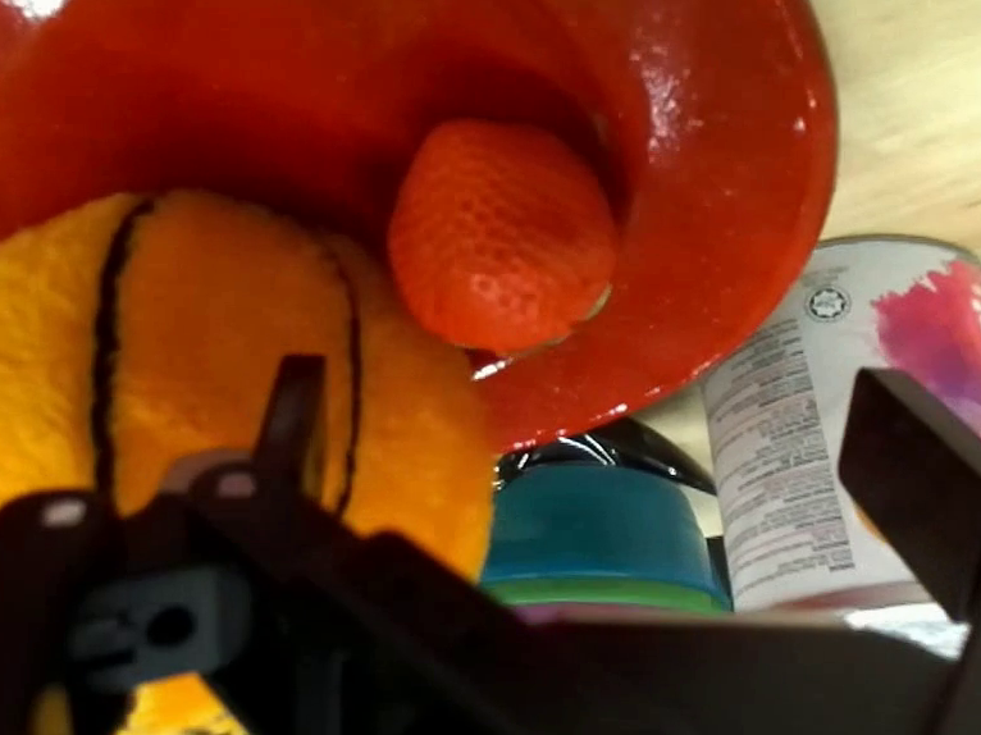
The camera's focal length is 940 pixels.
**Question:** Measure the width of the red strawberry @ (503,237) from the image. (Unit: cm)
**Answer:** 4.1 cm

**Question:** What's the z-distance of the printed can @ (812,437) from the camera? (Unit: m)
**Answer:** 0.202 m

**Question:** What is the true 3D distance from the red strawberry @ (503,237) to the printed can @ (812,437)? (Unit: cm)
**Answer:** 9.1 cm

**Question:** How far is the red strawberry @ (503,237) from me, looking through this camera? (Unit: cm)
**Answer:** 16.0 cm

